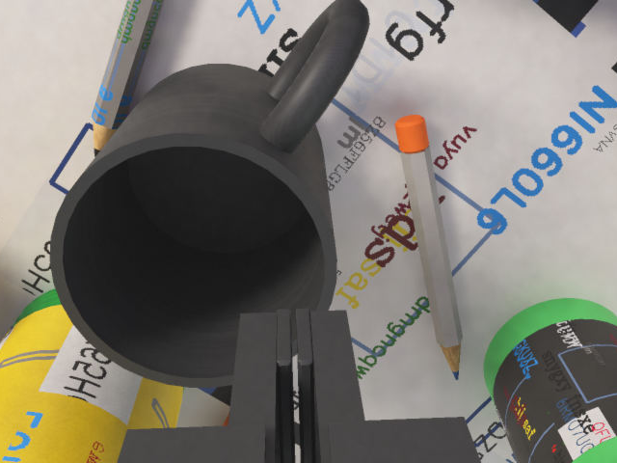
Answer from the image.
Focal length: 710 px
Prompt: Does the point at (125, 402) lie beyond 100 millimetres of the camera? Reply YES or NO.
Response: YES

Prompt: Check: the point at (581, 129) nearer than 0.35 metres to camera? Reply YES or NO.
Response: YES

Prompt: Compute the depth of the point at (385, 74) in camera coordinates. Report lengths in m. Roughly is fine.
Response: 0.23 metres

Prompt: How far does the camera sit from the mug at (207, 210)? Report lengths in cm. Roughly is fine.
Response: 24 centimetres

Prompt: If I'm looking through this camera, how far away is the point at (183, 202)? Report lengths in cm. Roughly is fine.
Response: 24 centimetres

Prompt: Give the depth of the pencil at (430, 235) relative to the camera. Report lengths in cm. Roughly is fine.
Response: 24 centimetres

